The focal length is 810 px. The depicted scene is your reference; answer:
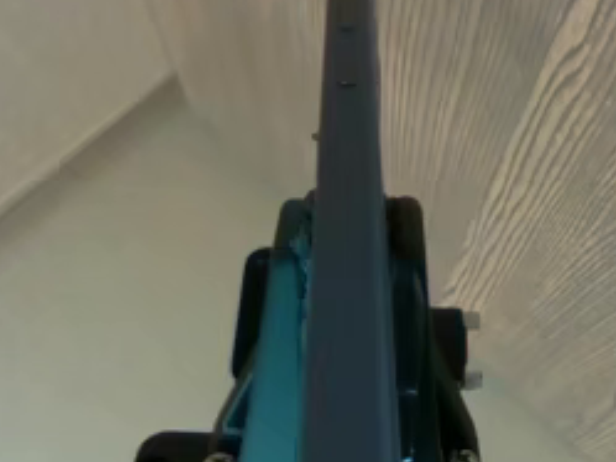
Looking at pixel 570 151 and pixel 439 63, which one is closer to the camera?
pixel 570 151

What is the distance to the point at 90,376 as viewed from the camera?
2.821ft

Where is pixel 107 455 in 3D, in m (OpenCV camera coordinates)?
(-0.205, 0.233, 0.826)

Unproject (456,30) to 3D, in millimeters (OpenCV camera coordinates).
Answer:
(79, -104, 426)

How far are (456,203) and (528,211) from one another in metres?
0.080

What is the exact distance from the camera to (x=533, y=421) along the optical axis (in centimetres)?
80.0

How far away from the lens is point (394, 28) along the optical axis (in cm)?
47.3

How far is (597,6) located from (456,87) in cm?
13.5

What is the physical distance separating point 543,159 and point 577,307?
148 millimetres

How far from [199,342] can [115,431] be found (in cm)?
12.6

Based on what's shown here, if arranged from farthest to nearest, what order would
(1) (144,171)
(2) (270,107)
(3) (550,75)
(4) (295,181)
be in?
(1) (144,171), (4) (295,181), (2) (270,107), (3) (550,75)

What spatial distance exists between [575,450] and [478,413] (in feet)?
0.341

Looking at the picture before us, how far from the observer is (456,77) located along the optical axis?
0.457 m

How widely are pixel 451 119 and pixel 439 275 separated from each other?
0.242 meters

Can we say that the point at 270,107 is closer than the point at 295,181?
Yes

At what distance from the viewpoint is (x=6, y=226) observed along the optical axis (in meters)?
0.920

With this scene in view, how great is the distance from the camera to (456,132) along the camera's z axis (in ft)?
1.646

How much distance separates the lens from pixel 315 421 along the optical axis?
7.6 cm

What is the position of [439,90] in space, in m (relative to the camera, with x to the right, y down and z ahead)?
(0.079, -0.083, 0.481)

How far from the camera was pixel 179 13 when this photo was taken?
0.733 meters

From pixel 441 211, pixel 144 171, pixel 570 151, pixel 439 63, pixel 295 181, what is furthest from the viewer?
pixel 144 171

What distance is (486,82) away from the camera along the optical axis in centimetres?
43.9

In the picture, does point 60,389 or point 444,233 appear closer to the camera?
point 444,233
